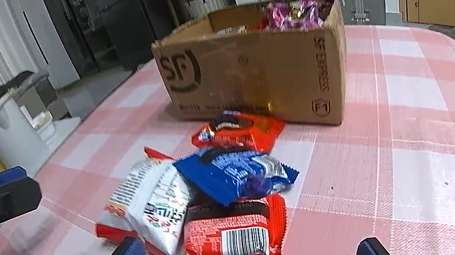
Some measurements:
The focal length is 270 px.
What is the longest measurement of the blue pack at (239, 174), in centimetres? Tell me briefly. That's around 10.1 cm.
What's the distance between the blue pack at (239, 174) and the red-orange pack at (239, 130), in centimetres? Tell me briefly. It's about 8.0 cm.
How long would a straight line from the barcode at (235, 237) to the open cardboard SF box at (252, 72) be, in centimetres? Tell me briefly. Just about 17.1 cm.
